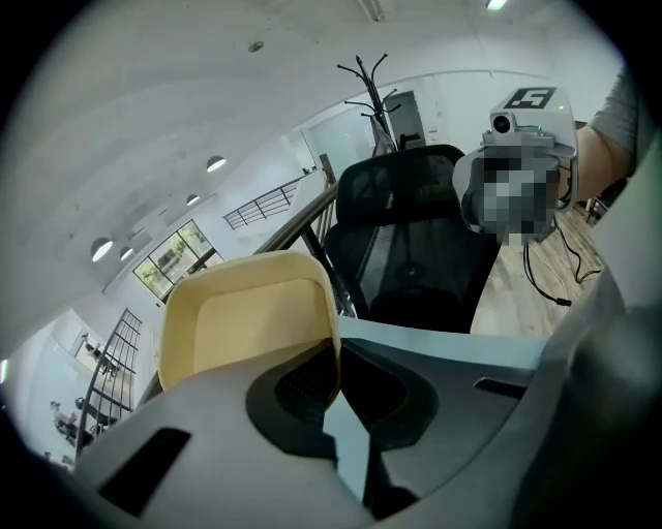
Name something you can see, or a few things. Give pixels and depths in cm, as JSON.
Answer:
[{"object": "container", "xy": [249, 321], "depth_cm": 13.7}]

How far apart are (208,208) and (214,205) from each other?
0.290m

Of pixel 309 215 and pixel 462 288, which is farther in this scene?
pixel 309 215

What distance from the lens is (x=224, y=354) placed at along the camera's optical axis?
0.128 m

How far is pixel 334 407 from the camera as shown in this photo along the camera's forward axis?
0.307 metres

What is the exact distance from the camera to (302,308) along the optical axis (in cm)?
13.1

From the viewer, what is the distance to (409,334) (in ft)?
1.293

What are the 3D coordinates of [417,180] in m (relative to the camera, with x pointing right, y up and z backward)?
(0.209, 0.205, -0.333)

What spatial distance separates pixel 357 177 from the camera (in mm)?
375

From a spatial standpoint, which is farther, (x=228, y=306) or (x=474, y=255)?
(x=474, y=255)

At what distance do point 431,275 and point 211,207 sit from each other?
25.008ft

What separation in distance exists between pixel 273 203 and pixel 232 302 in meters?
5.426

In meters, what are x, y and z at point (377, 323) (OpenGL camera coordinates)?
(0.136, -0.190, -0.457)

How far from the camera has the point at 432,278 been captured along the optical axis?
0.424 meters

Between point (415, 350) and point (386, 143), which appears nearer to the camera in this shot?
point (415, 350)

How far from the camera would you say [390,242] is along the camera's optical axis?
1.405 ft

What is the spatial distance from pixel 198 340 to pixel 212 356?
0.97 inches

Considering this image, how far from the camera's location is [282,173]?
4.169 m
